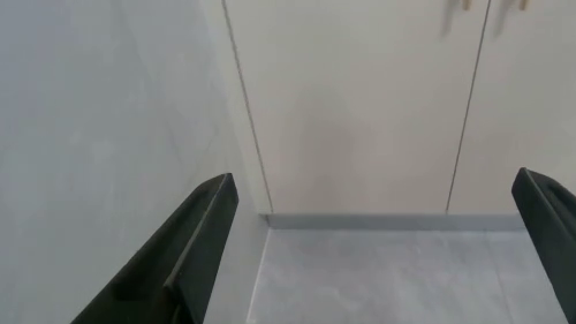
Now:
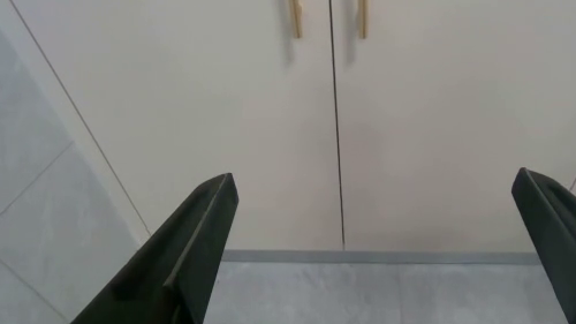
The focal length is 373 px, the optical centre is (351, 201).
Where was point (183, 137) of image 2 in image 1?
[331, 103]
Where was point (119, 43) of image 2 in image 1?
[301, 14]
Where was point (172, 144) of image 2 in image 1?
[319, 110]
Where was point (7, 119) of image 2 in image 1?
[200, 80]
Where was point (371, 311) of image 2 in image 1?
[469, 271]
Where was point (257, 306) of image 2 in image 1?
[363, 268]
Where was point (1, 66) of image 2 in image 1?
[199, 34]
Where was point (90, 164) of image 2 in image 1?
[236, 130]
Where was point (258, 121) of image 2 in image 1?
[403, 88]
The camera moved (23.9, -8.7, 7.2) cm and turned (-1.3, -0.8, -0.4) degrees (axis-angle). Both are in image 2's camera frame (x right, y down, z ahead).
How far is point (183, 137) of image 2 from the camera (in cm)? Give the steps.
Match in image 1: (331, 103)
Lens distortion: small
With the camera's turn undone = (331, 103) rotated by (1.3, 0.8, 0.4) degrees = (337, 94)
Shift in x = 337 - 183 = 154 px
Pixels from centre = 337 - 351 = -14 px
Depth = (focal length · move right - pixels from centre · move ahead) / shift = (373 · 23.9 - (-14) · 7.2) / 154 = (8914.7 - (-100.8)) / 154 = 9015.5 / 154 = 58.5 cm
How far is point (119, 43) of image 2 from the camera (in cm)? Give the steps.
Match in image 1: (301, 14)
Lens distortion: too large to triangulate
Depth ≈ 47.7 cm
